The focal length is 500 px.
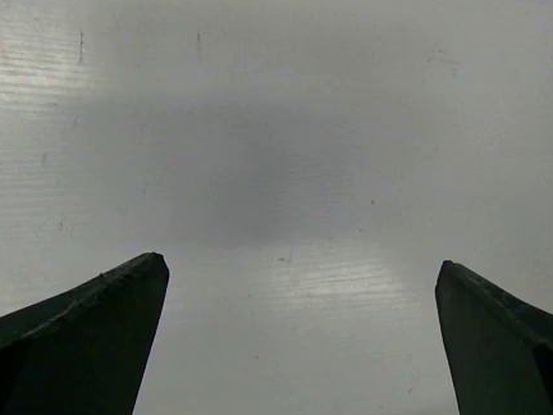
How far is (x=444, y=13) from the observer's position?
1.115ft

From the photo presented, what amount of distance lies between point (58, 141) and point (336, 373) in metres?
0.26

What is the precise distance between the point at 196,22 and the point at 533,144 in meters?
0.28

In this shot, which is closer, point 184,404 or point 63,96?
point 63,96

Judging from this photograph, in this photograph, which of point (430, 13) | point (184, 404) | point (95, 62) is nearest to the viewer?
point (95, 62)

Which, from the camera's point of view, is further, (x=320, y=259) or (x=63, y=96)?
(x=320, y=259)

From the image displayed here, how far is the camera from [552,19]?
367 mm

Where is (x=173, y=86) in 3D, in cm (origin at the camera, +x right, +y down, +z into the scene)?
(-6.0, -7.1, 30.3)

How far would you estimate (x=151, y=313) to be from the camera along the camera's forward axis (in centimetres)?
14.4

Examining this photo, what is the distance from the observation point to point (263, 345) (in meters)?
0.37

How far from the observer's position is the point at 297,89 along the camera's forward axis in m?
0.32

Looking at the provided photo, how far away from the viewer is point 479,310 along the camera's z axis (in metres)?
0.11

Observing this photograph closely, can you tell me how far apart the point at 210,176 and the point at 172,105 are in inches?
1.92

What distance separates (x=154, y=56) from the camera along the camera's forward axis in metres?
0.30

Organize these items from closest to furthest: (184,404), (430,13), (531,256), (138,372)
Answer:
(138,372) < (430,13) < (184,404) < (531,256)

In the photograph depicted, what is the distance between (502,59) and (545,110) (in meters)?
0.06

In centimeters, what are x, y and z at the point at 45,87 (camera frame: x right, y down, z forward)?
(-12.5, -6.5, 28.5)

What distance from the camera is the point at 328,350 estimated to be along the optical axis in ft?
1.27

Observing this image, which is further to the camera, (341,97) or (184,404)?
(184,404)

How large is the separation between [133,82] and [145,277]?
0.617 feet

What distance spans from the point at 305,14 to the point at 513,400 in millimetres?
276

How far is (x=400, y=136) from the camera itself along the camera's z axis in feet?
1.16

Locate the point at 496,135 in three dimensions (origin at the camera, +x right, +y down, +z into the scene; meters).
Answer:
(0.171, -0.057, 0.379)
